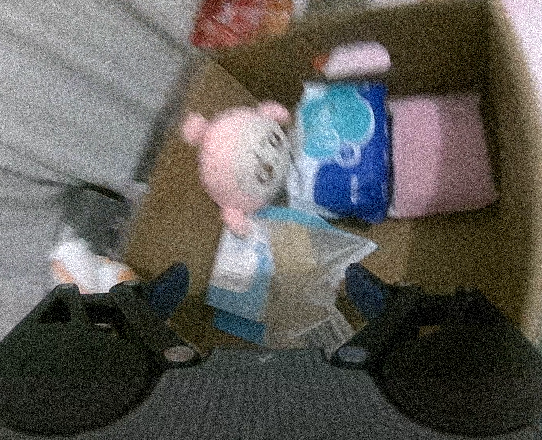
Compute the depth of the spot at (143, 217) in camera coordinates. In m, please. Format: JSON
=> {"estimate_m": 0.29}
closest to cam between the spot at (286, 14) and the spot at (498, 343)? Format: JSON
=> {"estimate": "spot at (498, 343)"}
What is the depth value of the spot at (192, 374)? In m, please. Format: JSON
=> {"estimate_m": 0.05}
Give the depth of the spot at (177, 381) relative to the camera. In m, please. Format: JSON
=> {"estimate_m": 0.05}
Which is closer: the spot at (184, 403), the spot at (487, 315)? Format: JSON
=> {"estimate": "spot at (184, 403)"}
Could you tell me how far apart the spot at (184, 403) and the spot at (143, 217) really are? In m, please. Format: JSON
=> {"estimate_m": 0.27}
